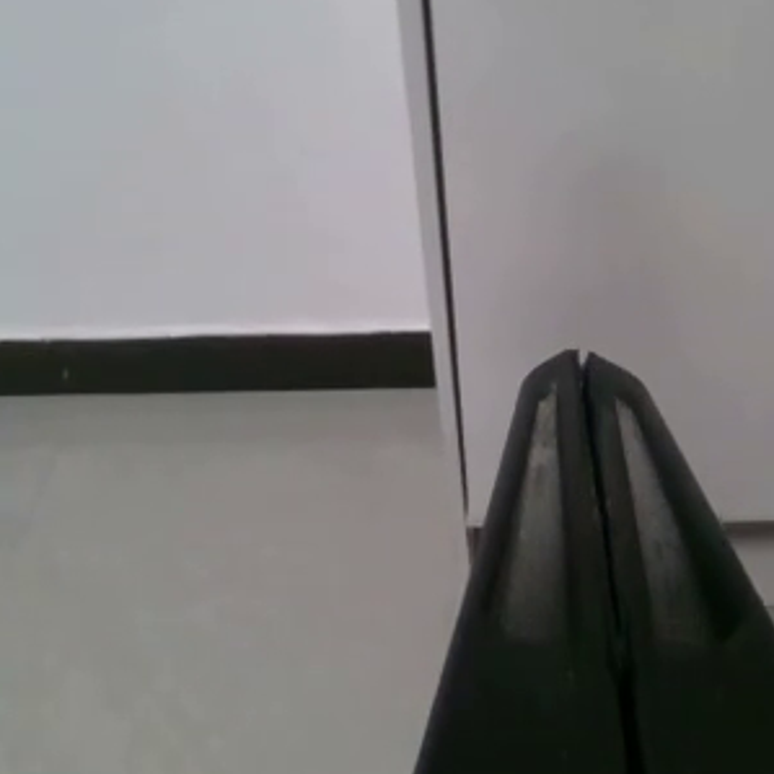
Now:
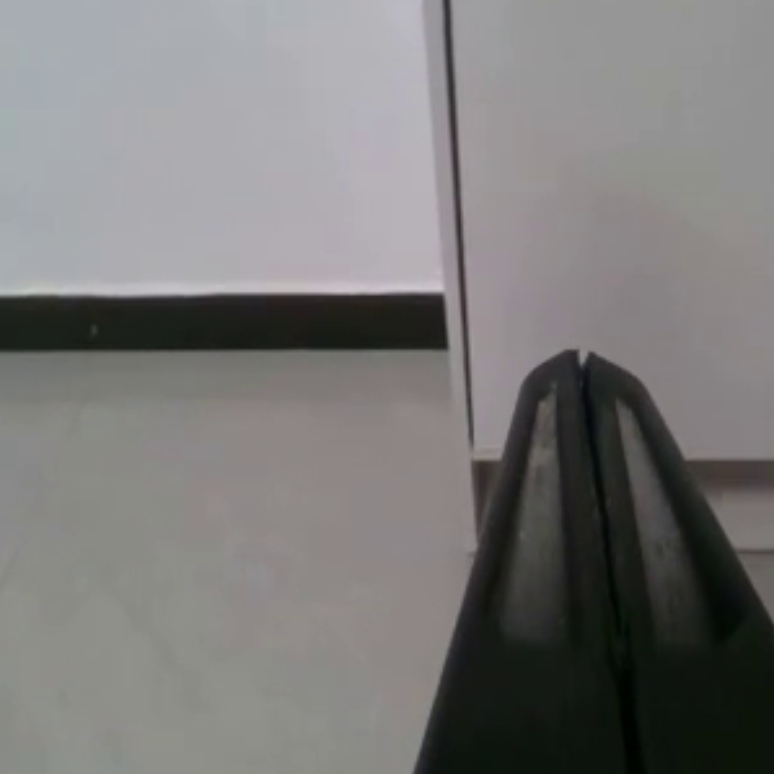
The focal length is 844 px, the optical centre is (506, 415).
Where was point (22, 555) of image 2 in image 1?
out of view
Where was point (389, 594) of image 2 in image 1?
[379, 661]
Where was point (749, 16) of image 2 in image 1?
[769, 70]
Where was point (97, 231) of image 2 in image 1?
[64, 273]
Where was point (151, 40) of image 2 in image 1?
[114, 75]
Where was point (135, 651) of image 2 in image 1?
[109, 728]
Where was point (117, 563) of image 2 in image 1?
[90, 630]
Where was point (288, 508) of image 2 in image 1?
[272, 567]
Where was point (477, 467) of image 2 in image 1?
[471, 532]
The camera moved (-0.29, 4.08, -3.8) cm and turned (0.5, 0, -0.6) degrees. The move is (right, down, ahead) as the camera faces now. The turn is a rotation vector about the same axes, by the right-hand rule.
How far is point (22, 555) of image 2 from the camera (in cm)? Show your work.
Match in image 1: out of view, so can't triangulate
Depth by eye ~ 60.6 cm
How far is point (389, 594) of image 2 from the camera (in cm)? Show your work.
Match in image 1: (379, 661)
Lens distortion: small
Without the rotation = (379, 661) rotated by (-0.5, 0, 0.6) degrees = (376, 668)
Shift in y = 668 - 594 = 74 px
Pixels from centre = 668 - 415 = 253 px
Depth = (focal length * move down - pixels from centre * move ahead) / shift = (844 * 4.08 - 253 * (-3.8)) / 74 = (3443.52 - (-961.4)) / 74 = 4404.92 / 74 = 59.5 cm
